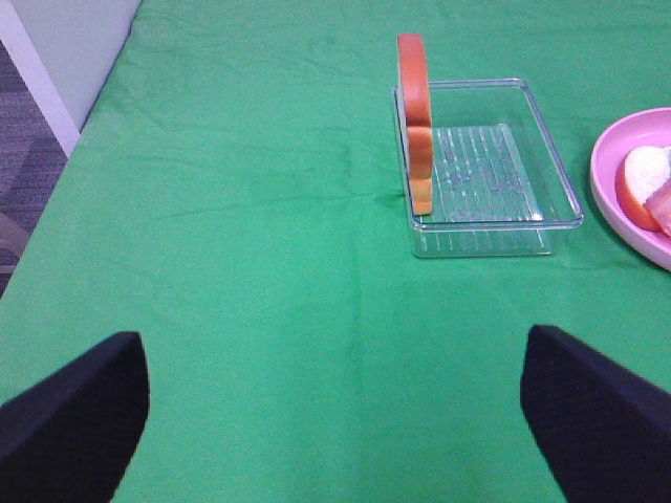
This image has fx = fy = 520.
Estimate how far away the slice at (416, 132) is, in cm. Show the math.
Real size ≈ 15.2 cm
Edges: (409, 33), (423, 214)
Size in pixels = sqrt((423 - 409)^2 + (214 - 33)^2) = 182 px
Distance from the camera = focal length * real size / size in pixels = 520 * 15.2 / 182 = 43.4 cm
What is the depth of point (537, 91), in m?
0.589
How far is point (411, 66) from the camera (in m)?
0.401
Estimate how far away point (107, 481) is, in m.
0.102
